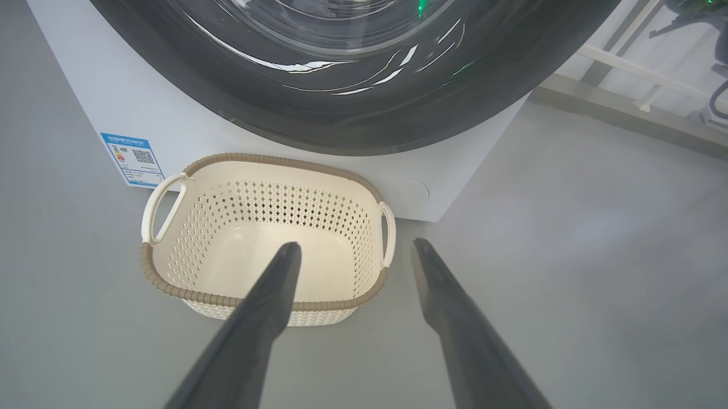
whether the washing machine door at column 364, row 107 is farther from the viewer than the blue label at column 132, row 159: No
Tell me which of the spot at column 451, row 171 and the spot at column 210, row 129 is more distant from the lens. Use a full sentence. In this photo, of the spot at column 451, row 171 and the spot at column 210, row 129, the more distant one is the spot at column 451, row 171.
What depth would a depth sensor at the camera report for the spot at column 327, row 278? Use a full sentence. From where the picture was taken, the spot at column 327, row 278 is about 443 mm away.
